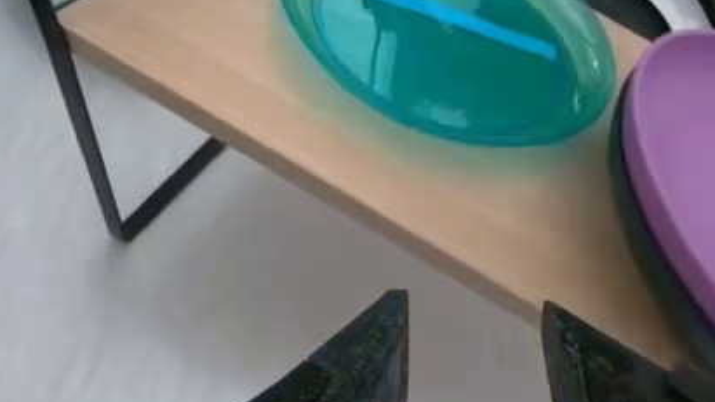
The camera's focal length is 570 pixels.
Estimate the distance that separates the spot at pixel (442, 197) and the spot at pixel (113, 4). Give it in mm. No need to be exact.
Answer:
Close to 141 millimeters.
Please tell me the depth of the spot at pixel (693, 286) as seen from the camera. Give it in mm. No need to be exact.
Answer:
Its depth is about 155 millimeters.
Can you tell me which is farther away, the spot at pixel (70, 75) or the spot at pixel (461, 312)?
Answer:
The spot at pixel (461, 312) is deeper.
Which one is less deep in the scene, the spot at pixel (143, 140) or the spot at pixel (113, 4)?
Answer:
The spot at pixel (113, 4) is closer.
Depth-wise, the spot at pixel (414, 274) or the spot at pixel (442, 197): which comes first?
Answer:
Looks like the spot at pixel (442, 197).
